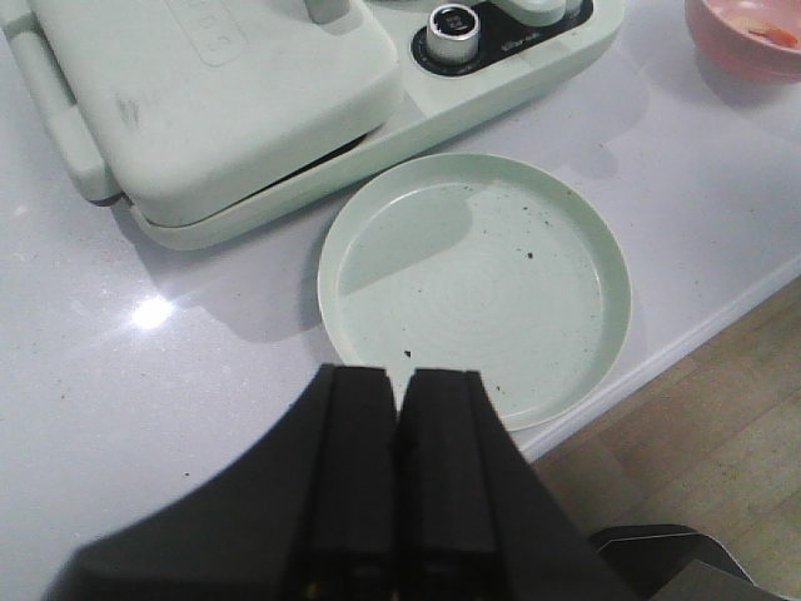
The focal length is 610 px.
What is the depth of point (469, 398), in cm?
10.5
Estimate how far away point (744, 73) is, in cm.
43.6
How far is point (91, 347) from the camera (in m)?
0.360
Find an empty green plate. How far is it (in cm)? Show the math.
Pixel: (476, 282)
Endpoints: (325, 240), (628, 329)
Apparent span = √((628 − 325)² + (329 − 240)²) = 316 px
Physical span ≈ 18.5 cm
Depth = focal length × physical span / apparent span = 610 × 18.5 / 316 = 35.7 cm
